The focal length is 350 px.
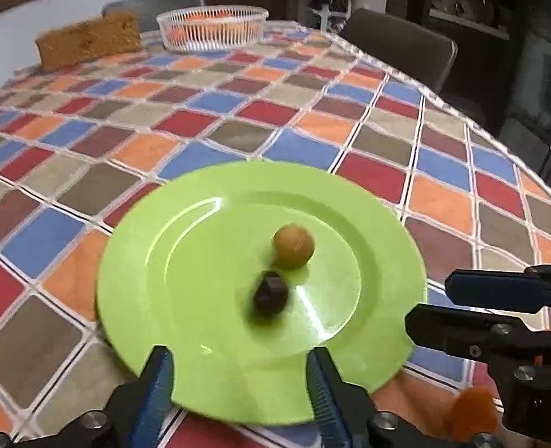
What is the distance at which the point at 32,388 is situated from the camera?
15.8cm

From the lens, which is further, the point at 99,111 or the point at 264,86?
the point at 264,86

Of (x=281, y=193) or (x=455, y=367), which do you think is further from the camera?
(x=281, y=193)

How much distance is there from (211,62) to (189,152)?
35.6 cm

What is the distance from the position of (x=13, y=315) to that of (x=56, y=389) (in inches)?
3.00

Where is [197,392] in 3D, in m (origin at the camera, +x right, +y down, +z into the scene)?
(-0.038, 0.083, 0.155)

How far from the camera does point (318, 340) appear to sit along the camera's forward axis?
198 millimetres

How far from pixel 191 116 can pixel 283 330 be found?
31.6cm

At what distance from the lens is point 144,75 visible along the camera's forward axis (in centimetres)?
56.6

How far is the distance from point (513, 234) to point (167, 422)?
34.8 cm

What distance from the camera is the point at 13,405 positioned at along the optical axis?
0.146 meters

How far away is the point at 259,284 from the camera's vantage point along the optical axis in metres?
0.203

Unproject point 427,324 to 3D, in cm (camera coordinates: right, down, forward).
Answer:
(6.7, 4.1, 13.7)

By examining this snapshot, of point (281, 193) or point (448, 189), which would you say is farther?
point (448, 189)

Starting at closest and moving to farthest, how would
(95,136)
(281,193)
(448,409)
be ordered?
(448,409), (281,193), (95,136)

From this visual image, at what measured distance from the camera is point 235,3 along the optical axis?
1993 mm

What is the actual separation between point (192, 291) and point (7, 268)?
0.168 m

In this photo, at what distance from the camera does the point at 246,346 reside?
19.1 centimetres

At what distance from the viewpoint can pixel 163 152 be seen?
35.3cm

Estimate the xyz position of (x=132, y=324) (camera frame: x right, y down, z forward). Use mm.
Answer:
(-82, 57, 183)

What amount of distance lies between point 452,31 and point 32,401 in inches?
96.38

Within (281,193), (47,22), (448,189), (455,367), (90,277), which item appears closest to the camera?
(455,367)

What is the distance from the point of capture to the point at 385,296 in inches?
8.41
